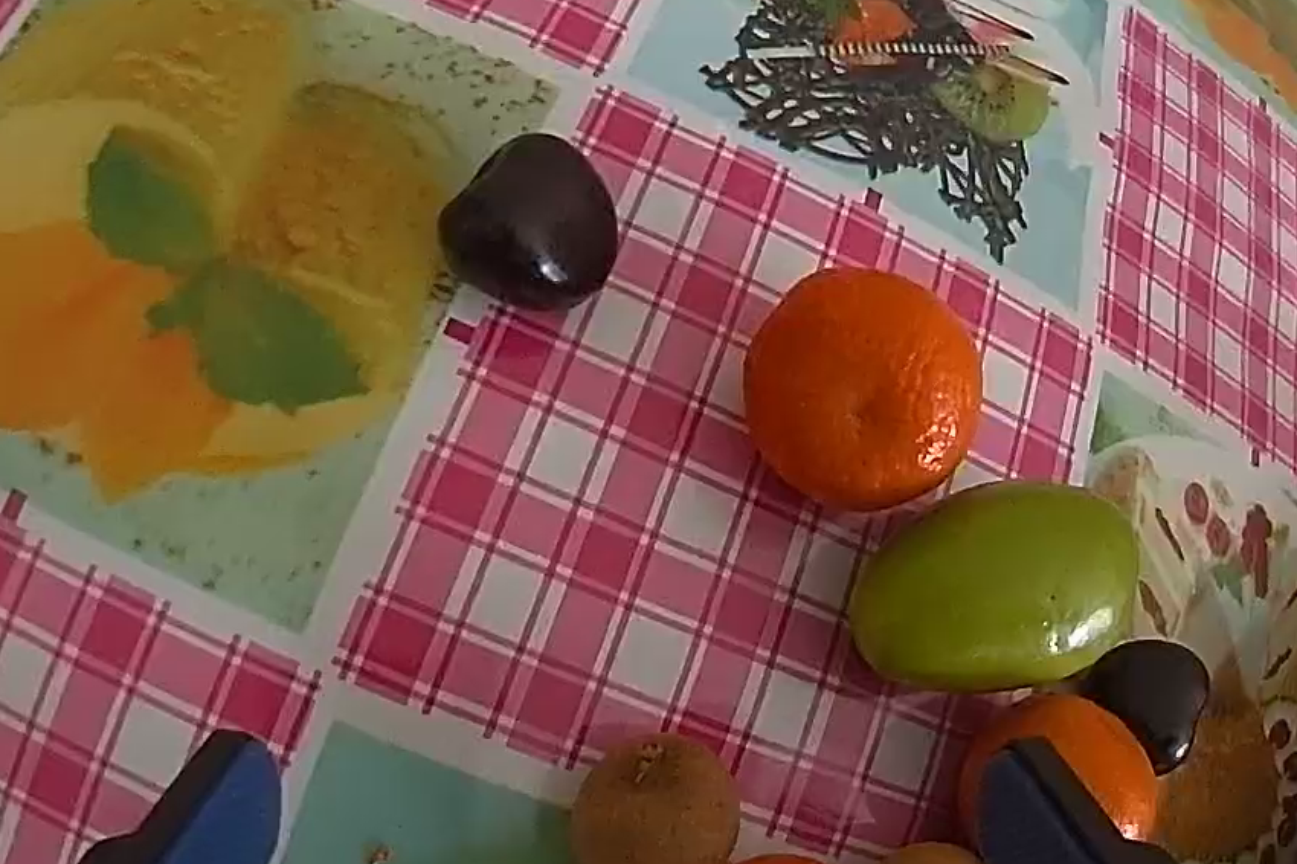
If the orange located at [856, 374] stays put and the brown kiwi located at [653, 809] is nudged so they separate, which way is the brown kiwi nudged, left or right, as the camera sees it?
left
If the image were flipped top-to-bottom, would the green mango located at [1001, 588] lie to the left or right of the dark cherry located at [527, 229]?
right
If a plate must go to the left of both the brown kiwi and the green mango in the image, which one must it go beside, the brown kiwi or the green mango?
the brown kiwi
If this photo were cut into a left photo and a right photo, which one, left or right, would the orange located at [856, 374] mostly be missing from?
left
